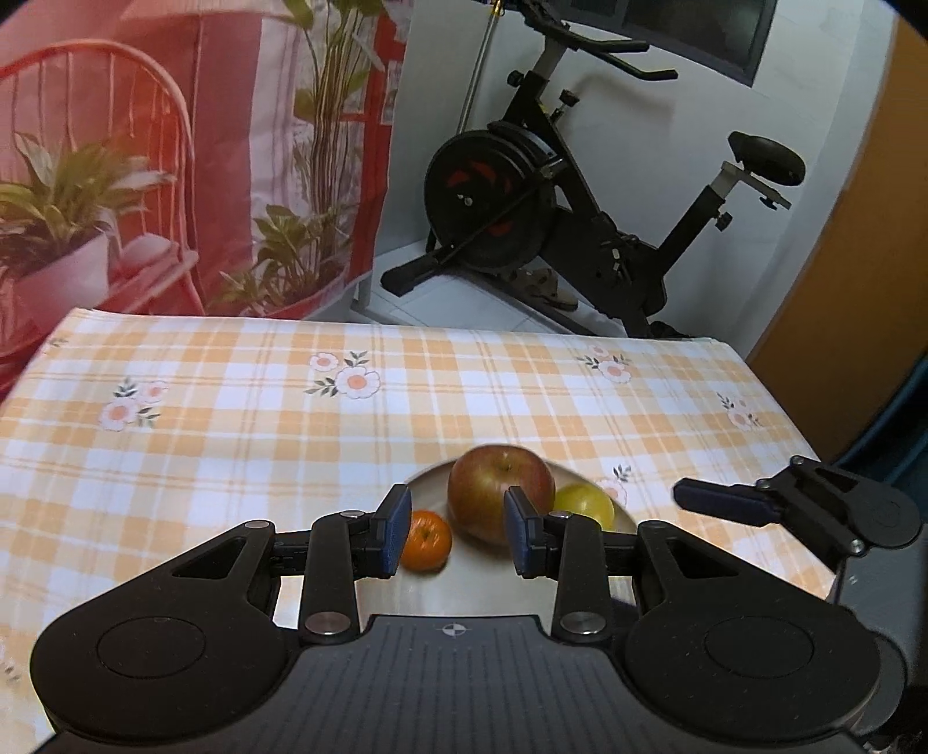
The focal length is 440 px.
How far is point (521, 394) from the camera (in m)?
0.391
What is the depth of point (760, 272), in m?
1.069
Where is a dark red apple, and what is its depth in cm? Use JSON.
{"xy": [485, 472], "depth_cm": 24.8}
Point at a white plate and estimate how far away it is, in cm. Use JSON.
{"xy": [478, 579], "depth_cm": 25.3}
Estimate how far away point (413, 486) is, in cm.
27.0
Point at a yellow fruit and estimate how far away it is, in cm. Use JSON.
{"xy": [584, 498], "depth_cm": 26.0}
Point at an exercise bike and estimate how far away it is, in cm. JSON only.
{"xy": [494, 213], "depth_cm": 123.9}
